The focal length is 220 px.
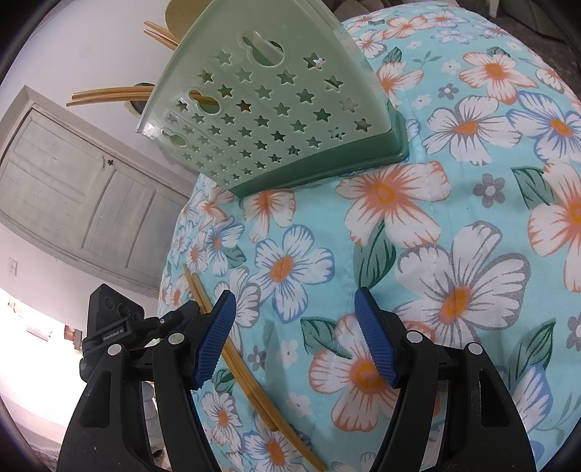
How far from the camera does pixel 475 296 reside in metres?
0.07

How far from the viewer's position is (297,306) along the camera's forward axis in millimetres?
132

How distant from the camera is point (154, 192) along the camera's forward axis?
1.45 m

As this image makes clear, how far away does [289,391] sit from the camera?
110 millimetres

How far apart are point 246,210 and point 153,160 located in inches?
57.87

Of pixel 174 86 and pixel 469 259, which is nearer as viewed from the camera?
pixel 469 259

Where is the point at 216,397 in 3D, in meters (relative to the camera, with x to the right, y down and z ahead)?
(-0.069, 0.137, 0.147)

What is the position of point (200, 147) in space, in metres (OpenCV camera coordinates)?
(-0.082, -0.077, 0.165)

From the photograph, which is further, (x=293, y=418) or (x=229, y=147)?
(x=229, y=147)

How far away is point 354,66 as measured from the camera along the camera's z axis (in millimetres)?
83

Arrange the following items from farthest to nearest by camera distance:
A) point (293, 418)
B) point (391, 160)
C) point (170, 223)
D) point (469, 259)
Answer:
point (170, 223) > point (391, 160) > point (293, 418) > point (469, 259)

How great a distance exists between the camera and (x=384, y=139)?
118 millimetres

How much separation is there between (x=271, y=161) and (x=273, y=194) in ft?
0.09

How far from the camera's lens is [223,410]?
137 millimetres

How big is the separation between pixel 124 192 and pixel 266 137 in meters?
1.71

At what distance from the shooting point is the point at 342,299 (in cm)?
11.6

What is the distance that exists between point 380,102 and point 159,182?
5.926 ft

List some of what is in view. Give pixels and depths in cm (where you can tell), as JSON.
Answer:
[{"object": "holder", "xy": [276, 109], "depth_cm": 11.8}, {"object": "chopsticks", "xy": [254, 381], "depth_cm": 12.7}, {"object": "grey door", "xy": [73, 189]}]
